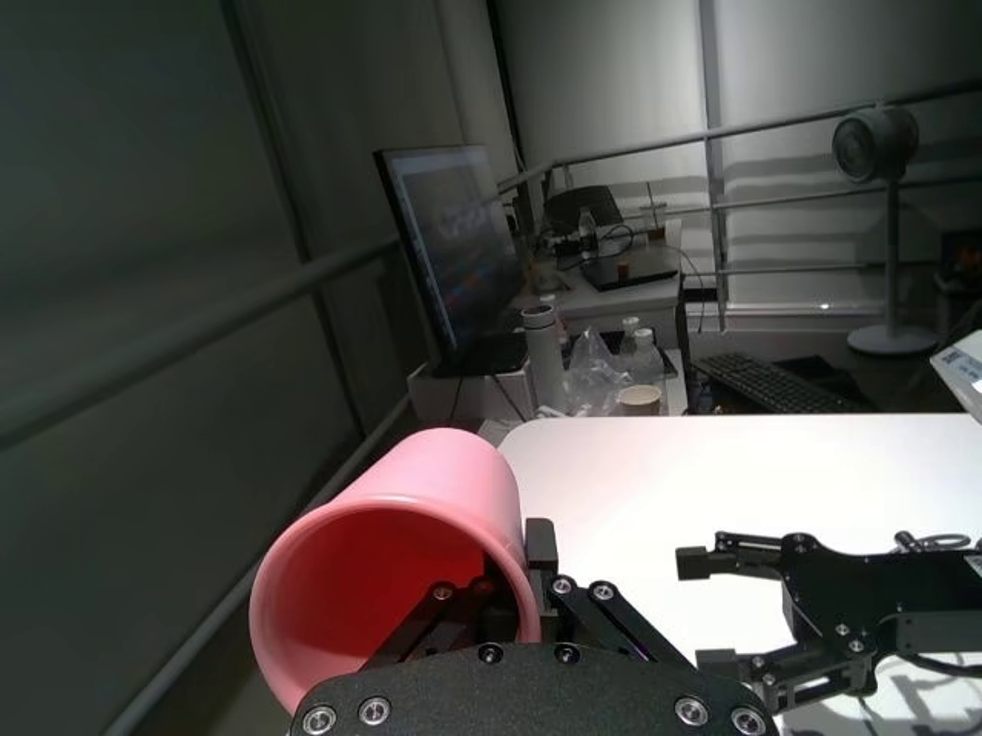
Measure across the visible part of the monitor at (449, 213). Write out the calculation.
Real size ~ 34.9 cm
Endpoints: (428, 149), (487, 327)
Size in the image = sqrt((487 - 428)**2 + (327 - 149)**2) = 188 px
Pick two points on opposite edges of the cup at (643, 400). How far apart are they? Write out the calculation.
Real size ~ 7.2 cm
Endpoints: (617, 400), (660, 400)
Size in the image = 660 - 617 = 43 px
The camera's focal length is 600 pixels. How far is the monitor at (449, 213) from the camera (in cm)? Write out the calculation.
Distance = focal length * real size / size in the image = 600 * 34.9 / 188 = 111.4 cm
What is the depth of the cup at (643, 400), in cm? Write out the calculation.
Distance = focal length * real size / size in the image = 600 * 7.2 / 43 = 100.5 cm
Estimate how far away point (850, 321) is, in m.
2.778
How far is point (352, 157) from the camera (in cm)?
152.4
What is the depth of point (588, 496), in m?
0.632
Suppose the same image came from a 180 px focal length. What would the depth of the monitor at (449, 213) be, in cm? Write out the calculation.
Distance = focal length * real size / size in the image = 180 * 34.9 / 188 = 33.4 cm
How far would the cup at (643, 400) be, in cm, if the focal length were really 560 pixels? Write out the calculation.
Distance = focal length * real size / size in the image = 560 * 7.2 / 43 = 93.8 cm
